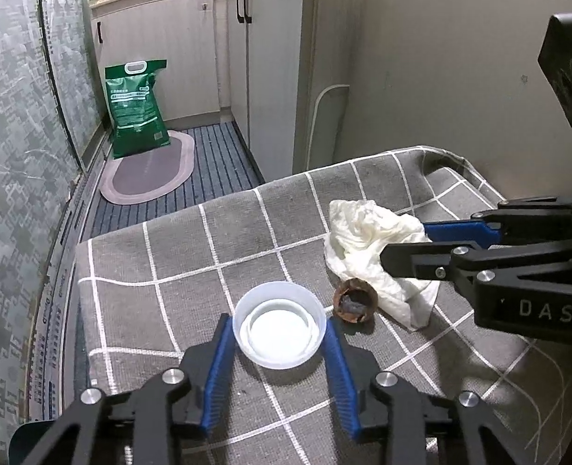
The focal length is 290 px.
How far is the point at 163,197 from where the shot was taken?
2.936 feet

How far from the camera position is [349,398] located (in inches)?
2.79

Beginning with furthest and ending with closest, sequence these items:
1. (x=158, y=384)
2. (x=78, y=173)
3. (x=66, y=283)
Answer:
(x=78, y=173) → (x=66, y=283) → (x=158, y=384)

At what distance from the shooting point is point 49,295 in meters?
0.476

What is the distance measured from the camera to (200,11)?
0.896 metres

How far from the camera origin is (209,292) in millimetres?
131

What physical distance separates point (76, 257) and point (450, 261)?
17.6 centimetres

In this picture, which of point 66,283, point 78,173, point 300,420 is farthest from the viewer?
point 78,173

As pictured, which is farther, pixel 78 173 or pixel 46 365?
pixel 78 173

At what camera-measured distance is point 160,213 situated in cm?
83.8

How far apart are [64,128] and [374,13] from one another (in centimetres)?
88.2

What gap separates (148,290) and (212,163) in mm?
994

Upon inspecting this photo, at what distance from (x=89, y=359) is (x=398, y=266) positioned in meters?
0.144

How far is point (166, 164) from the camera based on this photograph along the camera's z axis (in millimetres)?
1045

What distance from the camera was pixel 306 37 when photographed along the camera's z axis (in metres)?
0.388

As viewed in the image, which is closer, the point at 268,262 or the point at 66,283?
the point at 268,262

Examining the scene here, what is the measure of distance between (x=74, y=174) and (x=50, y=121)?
0.706 ft

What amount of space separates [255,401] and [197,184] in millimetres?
930

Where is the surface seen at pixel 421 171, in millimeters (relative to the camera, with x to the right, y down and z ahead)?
(99, -45, 190)

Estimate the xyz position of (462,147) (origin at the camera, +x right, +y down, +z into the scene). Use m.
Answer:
(0.176, -0.087, 0.239)

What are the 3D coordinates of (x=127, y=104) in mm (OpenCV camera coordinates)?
(-652, -547, 980)

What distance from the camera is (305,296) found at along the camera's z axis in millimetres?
128

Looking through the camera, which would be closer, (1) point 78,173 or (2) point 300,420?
(2) point 300,420
